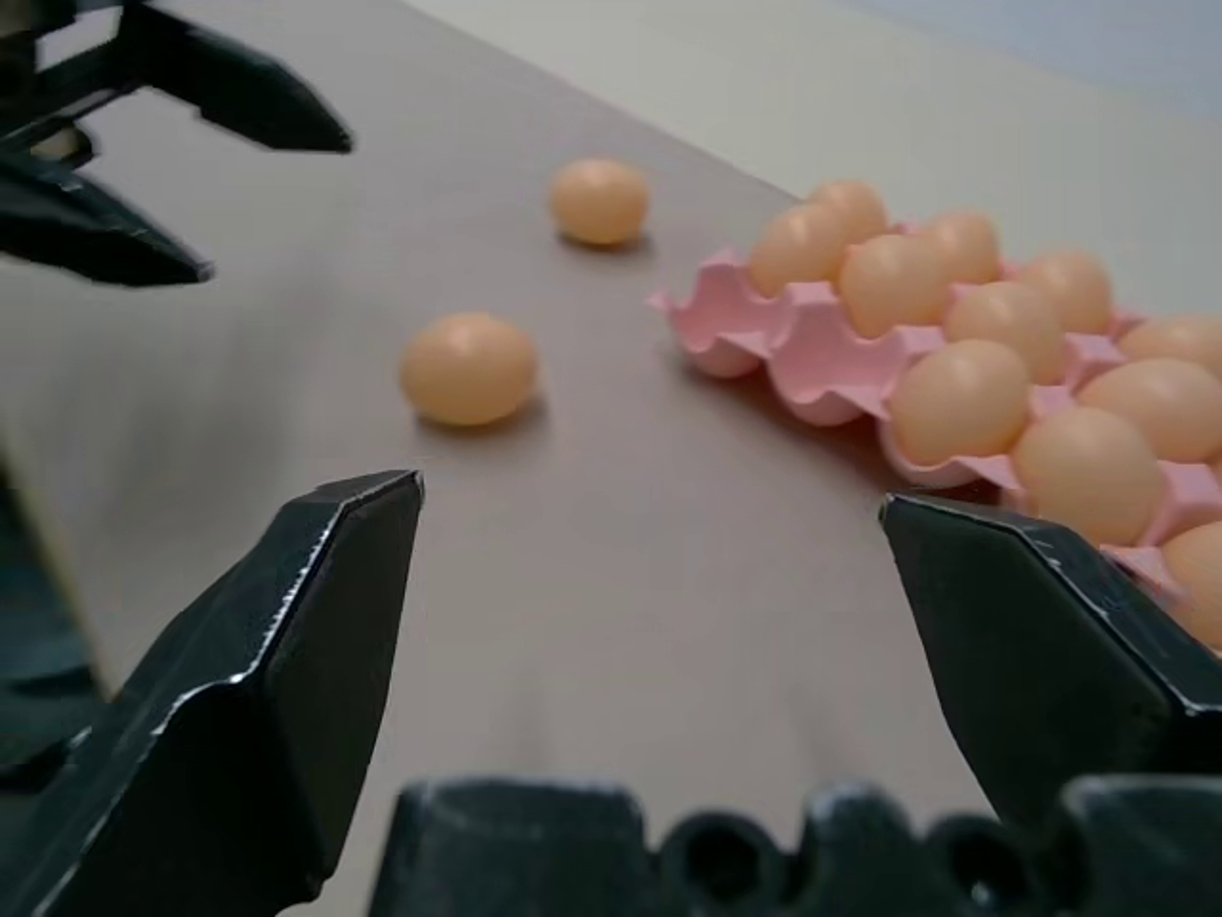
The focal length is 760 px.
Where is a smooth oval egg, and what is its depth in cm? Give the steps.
Pixel: (961, 402)
Edge pixels: (891, 413), (1028, 388)
Apparent size = √((1028 − 891)² + (413 − 388)²) = 139 px
Physical size ≈ 4.2 cm
Distance from the camera = focal length × physical size ÷ apparent size = 760 × 4.2 ÷ 139 = 23.0 cm
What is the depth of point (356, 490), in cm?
8.4
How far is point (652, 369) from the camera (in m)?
0.307
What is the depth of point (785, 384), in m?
0.267
